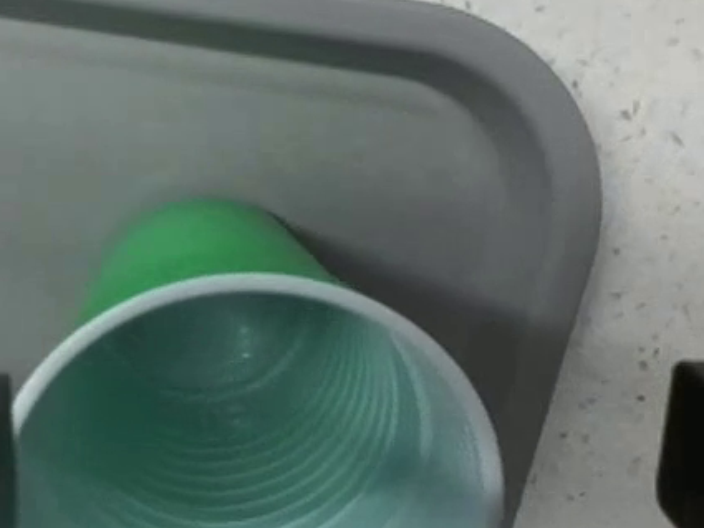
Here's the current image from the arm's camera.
From this vantage point, how far off is the spot at x=615, y=250? (in mm) Roughly is fine. Number only. 352
depth from camera for the spot at x=646, y=28
(in mm) Roughly is fine. Number only. 334
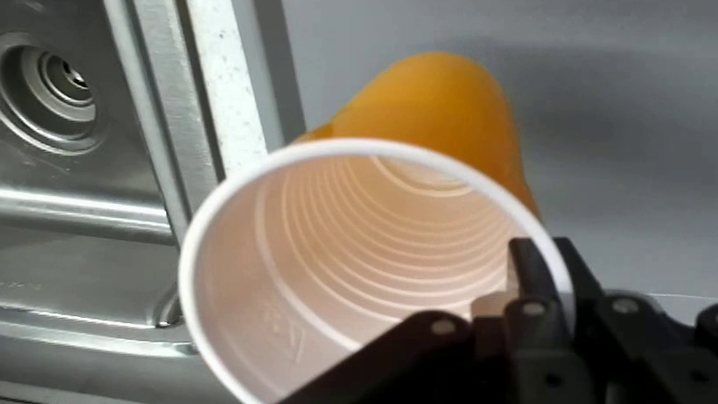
From this vantage point, how far off is the orange cup near x=438, y=101? (in mm) Roughly is fine. Number only. 159
depth from camera for the spot at x=342, y=26
(in mm) Roughly is fine. Number only. 338
